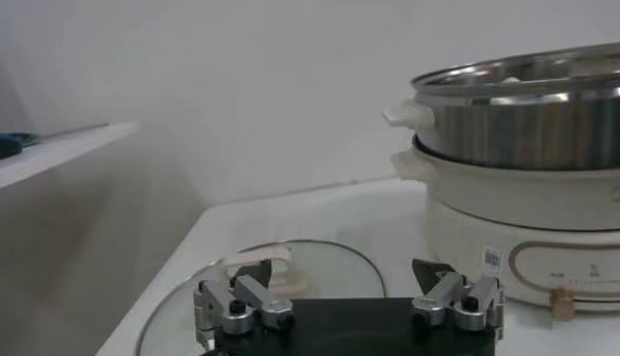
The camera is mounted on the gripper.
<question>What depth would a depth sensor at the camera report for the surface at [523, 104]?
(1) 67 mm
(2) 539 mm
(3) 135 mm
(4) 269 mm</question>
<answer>4</answer>
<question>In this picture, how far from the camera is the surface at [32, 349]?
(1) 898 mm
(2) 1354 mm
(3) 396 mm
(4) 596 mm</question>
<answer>1</answer>
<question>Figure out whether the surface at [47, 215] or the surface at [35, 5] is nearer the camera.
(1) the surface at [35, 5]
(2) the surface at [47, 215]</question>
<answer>1</answer>
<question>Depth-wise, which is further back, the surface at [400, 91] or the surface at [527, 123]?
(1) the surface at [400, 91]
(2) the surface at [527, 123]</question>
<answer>1</answer>
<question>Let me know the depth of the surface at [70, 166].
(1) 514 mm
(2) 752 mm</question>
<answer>2</answer>
